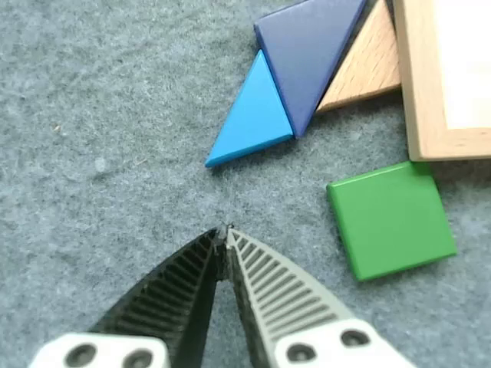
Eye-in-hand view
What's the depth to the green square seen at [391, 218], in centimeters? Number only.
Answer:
11.8
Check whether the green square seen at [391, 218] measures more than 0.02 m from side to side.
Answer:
Yes
